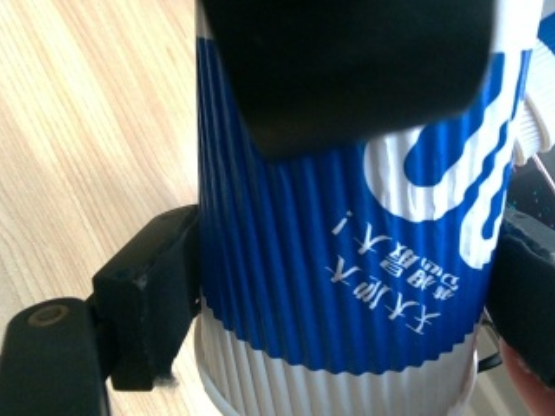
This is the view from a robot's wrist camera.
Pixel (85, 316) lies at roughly 6.4 cm from the camera.
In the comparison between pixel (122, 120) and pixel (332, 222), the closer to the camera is pixel (332, 222).
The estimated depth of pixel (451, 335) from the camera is 6.7 cm.
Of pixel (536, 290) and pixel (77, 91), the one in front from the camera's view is pixel (536, 290).
